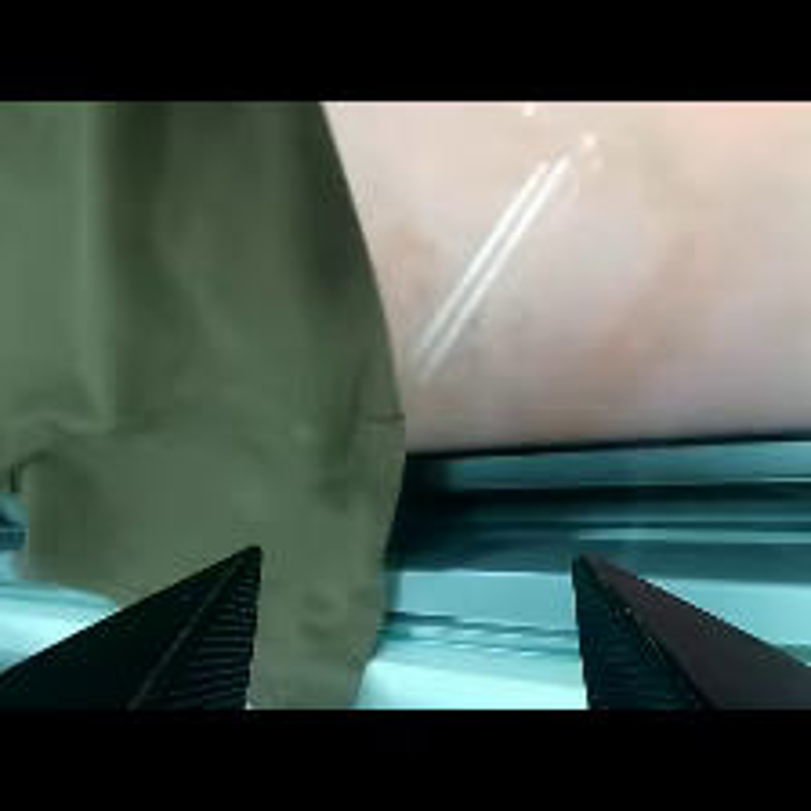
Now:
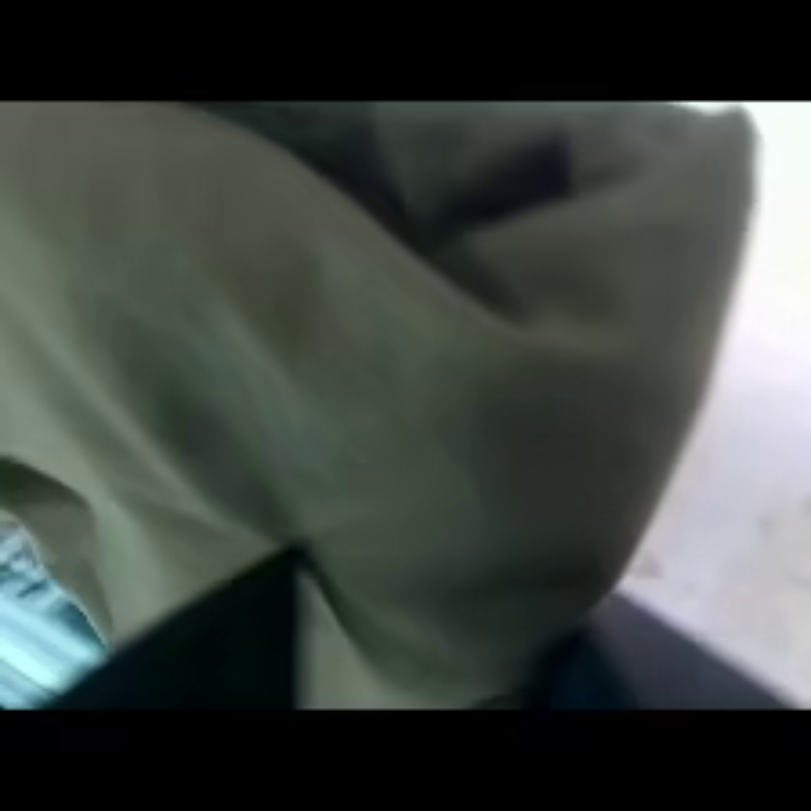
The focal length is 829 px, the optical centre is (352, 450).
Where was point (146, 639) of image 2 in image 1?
on the gripper
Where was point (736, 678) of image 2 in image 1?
on the gripper
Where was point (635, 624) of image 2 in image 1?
on the gripper
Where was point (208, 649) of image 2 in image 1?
on the gripper
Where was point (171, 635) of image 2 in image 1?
on the gripper
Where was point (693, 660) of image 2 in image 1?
on the gripper
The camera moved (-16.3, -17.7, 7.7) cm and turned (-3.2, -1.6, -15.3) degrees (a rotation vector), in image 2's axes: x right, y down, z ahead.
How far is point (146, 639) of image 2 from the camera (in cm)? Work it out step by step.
Same point in image 1: it moves with the camera, so can't triangulate
Depth ≈ 12.0 cm
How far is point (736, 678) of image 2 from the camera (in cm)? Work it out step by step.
Same point in image 1: it moves with the camera, so can't triangulate
Depth ≈ 10.9 cm
